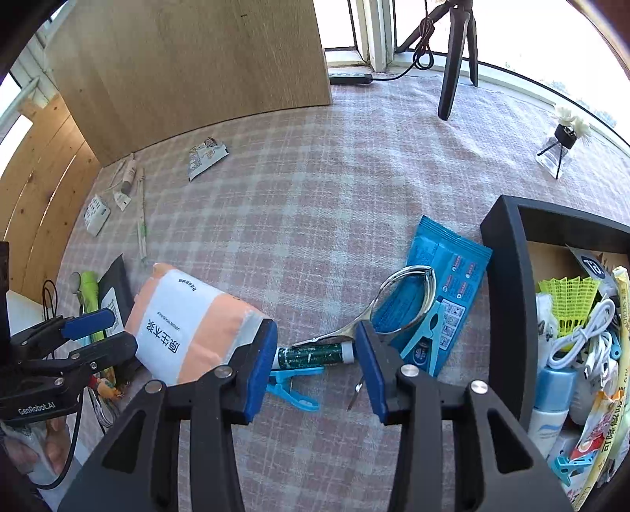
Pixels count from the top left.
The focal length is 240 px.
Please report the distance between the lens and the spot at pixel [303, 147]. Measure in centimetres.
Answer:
approx. 24.0 centimetres
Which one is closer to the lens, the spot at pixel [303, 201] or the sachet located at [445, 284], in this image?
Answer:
the sachet located at [445, 284]
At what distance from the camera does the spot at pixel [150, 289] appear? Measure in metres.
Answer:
approx. 0.161 metres
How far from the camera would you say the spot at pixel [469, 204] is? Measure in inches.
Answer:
approx. 7.1 inches
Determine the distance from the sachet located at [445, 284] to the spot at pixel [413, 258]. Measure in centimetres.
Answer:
approx. 3.1 centimetres
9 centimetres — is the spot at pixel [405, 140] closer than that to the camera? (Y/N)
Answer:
N
